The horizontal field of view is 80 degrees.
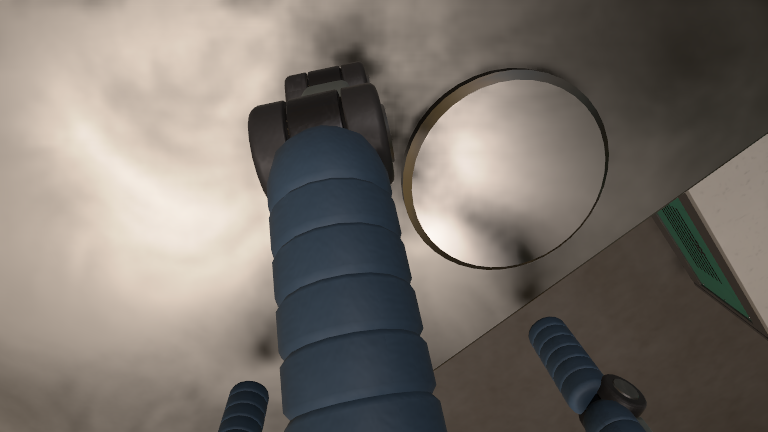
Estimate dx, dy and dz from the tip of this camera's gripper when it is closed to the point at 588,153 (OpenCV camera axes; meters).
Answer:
(0.077, -0.051, -0.004)

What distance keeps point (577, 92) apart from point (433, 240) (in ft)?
0.244

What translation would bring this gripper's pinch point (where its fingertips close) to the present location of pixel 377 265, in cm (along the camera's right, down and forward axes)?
(0.0, -2.3, -12.6)

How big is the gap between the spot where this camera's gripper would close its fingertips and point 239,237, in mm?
59

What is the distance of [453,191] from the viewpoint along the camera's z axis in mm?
171

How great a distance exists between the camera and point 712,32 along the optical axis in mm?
164

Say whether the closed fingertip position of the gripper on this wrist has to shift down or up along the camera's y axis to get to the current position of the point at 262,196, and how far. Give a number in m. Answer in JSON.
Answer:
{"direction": "up", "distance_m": 0.035}

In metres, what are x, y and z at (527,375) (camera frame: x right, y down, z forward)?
(0.433, 0.481, 1.378)

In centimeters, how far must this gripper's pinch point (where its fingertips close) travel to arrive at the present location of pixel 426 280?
2.9

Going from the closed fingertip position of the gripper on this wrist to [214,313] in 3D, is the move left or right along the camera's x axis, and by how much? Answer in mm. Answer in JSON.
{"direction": "left", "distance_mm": 70}

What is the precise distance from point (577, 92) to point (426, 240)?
77 mm

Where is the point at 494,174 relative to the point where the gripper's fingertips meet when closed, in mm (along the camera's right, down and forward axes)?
(42, -43, -4)

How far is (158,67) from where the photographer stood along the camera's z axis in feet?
0.496

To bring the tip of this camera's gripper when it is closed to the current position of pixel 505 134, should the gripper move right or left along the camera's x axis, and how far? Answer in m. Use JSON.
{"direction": "right", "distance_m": 0.045}

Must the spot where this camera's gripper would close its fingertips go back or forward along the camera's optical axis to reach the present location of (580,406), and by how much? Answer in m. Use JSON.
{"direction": "back", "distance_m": 0.019}

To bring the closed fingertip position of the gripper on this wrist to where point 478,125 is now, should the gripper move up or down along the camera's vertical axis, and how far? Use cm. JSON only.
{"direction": "up", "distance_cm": 6.0}

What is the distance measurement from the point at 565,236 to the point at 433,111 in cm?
7.5

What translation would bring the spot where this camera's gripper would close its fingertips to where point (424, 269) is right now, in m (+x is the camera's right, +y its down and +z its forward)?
(0.018, -0.005, 0.019)

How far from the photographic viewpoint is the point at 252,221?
6.95 inches

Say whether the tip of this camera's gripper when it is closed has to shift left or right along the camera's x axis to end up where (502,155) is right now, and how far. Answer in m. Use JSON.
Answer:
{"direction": "right", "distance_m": 0.044}
